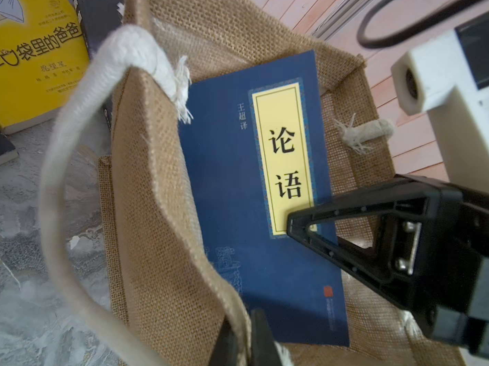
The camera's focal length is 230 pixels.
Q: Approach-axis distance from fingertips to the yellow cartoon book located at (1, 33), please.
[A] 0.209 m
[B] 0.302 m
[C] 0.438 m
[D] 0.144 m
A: [A]
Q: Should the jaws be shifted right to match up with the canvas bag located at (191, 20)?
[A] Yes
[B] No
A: [B]
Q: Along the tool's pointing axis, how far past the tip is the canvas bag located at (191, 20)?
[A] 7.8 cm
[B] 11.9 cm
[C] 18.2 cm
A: [A]
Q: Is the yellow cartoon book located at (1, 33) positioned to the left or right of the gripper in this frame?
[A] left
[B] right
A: [A]
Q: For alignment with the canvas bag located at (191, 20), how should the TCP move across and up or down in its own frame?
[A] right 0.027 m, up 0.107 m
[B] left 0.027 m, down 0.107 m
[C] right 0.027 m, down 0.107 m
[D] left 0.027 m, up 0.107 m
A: [D]
